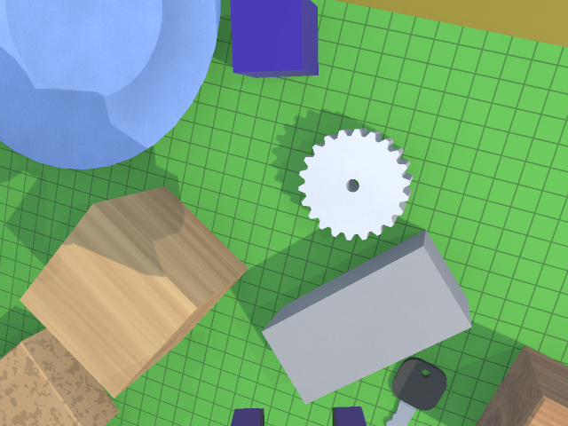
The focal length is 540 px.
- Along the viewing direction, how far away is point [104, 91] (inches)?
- About 10.7 inches.
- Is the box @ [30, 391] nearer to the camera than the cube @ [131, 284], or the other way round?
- The cube.
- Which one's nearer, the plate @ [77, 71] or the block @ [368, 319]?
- The block.
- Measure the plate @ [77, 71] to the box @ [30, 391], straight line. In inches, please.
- About 6.5 inches.
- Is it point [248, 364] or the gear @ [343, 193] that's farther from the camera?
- Point [248, 364].
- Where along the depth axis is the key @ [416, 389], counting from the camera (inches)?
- About 10.0 inches.
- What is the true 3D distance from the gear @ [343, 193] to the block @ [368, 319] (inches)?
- About 2.1 inches.
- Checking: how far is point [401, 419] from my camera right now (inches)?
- About 10.2 inches.
